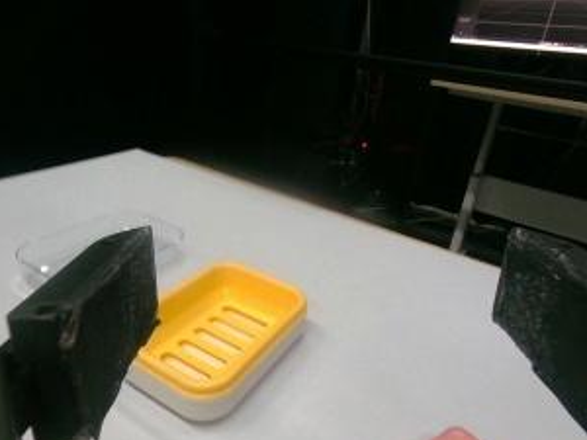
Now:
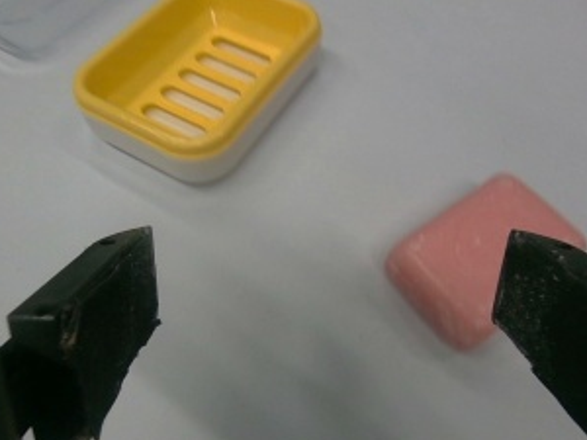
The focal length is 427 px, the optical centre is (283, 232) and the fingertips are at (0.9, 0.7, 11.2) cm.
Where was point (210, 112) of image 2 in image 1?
[216, 363]
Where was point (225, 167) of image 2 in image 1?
[225, 409]
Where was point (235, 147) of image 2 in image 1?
[235, 392]
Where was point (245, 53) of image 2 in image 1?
[247, 320]
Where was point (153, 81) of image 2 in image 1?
[173, 334]
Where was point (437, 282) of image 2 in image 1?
out of view
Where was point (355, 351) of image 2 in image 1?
out of view
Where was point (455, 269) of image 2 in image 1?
out of view
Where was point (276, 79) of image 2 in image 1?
[272, 340]
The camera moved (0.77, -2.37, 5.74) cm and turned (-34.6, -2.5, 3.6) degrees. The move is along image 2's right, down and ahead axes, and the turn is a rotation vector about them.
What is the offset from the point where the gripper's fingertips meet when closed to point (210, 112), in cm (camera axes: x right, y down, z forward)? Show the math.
Match in image 1: (216, 363)
Lens distortion: small
With the camera's turn undone = (216, 363) rotated by (34.6, 2.5, -3.6) degrees = (235, 101)
Shift in x = 235 - 210 = 25 px
Pixels from centre = 235 - 283 = -48 px
Depth = (focal length * move right - pixels from centre * move ahead) / shift = (427 * 0.77 - (-48) * 5.74) / 25 = (328.79 - (-275.52)) / 25 = 604.31 / 25 = 24.2 cm
Right of the camera = (x - centre x) * depth / focal length = (210 - 283) * 24.2 / 427 = -4.1 cm
Down from the camera = (y - centre y) * depth / focal length = (112 - 232) * 24.2 / 427 = -6.8 cm
Offset = (right, down, depth) - fingertips = (-4.1, -6.8, 24.2) - (0.9, 0.7, 11.2) = (-5.0, -7.5, 13.0) cm
Would the fingertips close on that exact spot? no
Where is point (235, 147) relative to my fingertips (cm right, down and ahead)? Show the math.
Match in image 1: (235, 392)
Lens distortion: small
With the camera's turn undone = (235, 392) rotated by (34.6, 2.5, -3.6) degrees = (257, 127)
Shift in x = 257 - 235 = 22 px
Pixels from centre = 257 - 283 = -26 px
Depth = (focal length * move right - pixels from centre * move ahead) / shift = (427 * 0.77 - (-26) * 5.74) / 22 = (328.79 - (-149.24)) / 22 = 478.03 / 22 = 21.7 cm
Right of the camera = (x - centre x) * depth / focal length = (235 - 283) * 21.7 / 427 = -2.4 cm
Down from the camera = (y - centre y) * depth / focal length = (147 - 232) * 21.7 / 427 = -4.3 cm
Offset = (right, down, depth) - fingertips = (-2.4, -4.3, 21.7) - (0.9, 0.7, 11.2) = (-3.3, -5.0, 10.5) cm
Would the fingertips close on that exact spot? no
